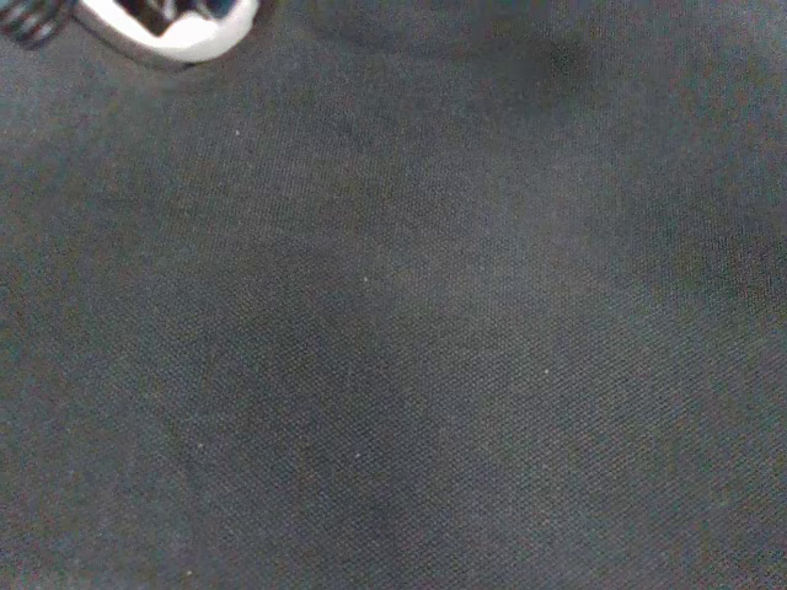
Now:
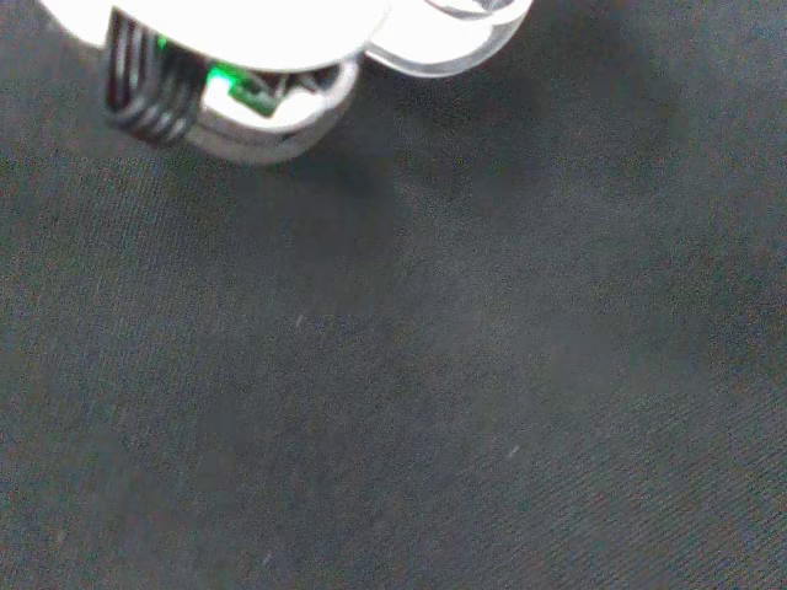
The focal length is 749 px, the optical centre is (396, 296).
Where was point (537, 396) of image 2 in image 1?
[561, 333]
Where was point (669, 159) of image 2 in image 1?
[668, 129]
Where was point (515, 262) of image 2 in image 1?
[538, 225]
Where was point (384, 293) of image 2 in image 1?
[431, 256]
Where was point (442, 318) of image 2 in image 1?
[479, 275]
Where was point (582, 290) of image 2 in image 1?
[595, 245]
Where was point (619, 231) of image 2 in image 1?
[625, 194]
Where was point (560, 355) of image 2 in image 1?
[578, 300]
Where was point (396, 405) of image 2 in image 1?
[446, 345]
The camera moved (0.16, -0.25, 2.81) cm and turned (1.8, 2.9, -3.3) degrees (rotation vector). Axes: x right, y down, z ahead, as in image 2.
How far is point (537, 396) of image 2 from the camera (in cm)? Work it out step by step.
Same point in image 1: (561, 333)
Lens distortion: small
Without the rotation = (561, 333) rotated by (-1.8, -2.9, 3.3) degrees = (519, 364)
Shift in y = 364 - 396 = -32 px
Pixels from centre = 364 - 296 = 68 px
Depth = (focal length * move down - pixels from centre * move ahead) / shift = (749 * (-0.25) - 68 * 2.81) / (-32) = (-187.25 - 191.08) / (-32) = -378.33 / (-32) = 11.8 cm
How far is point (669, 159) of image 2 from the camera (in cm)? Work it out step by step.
Same point in image 1: (668, 129)
Lens distortion: small
Without the rotation = (668, 129) rotated by (-1.8, -2.9, 3.3) degrees = (633, 171)
Shift in x = 633 - 669 = -36 px
Pixels from centre = 633 - 396 = 237 px
Depth = (focal length * move right - pixels from centre * move ahead) / shift = (749 * 0.16 - 237 * 2.81) / (-36) = (119.84 - 665.97) / (-36) = -546.13 / (-36) = 15.2 cm
